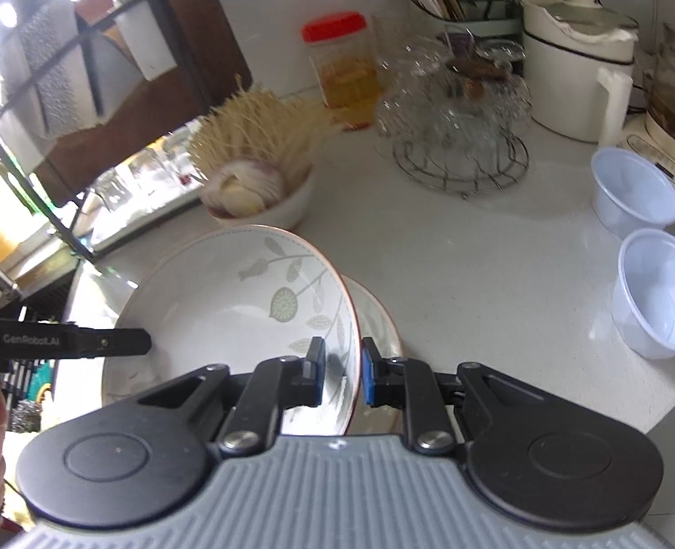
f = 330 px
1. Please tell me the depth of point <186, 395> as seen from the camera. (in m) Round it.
0.08 m
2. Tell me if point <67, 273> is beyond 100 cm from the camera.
nope
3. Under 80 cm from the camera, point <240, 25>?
yep
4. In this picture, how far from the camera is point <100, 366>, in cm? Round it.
31 cm
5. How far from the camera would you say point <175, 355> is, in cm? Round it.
19 cm
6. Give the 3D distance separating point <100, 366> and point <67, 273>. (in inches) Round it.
11 in
